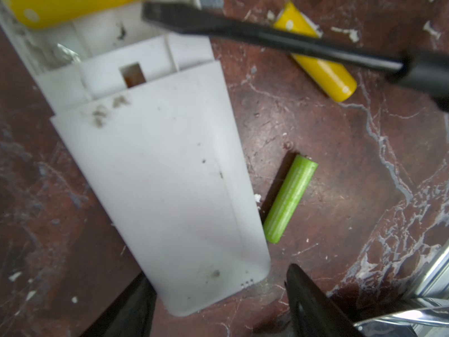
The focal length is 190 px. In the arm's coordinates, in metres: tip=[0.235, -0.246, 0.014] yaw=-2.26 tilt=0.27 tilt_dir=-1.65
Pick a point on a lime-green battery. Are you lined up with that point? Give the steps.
Lime-green battery: at (290, 198)
Spot straight below the gripper: (220, 277)
Gap right in the picture ≈ 0.035 m
Gap up in the picture ≈ 0.036 m
Picture right, in the arm's axes = (cos(yaw), sin(yaw)) = (cos(-2.26), sin(-2.26)) = (-0.636, -0.772)
Picture up, in the arm's axes = (-sin(yaw), cos(yaw)) = (0.772, -0.636)
Move = gap right * picture right + gap up * picture up = 0.035 * (-0.636, -0.772) + 0.036 * (0.772, -0.636) = (0.006, -0.050) m
New position = tip + move = (0.235, -0.246) + (0.006, -0.050) = (0.241, -0.296) m
Distance to move = sqrt(0.006^2 + (-0.050)^2) = 0.050 m
Lined up (within 0.02 m)? 0.050 >= 0.02, so no
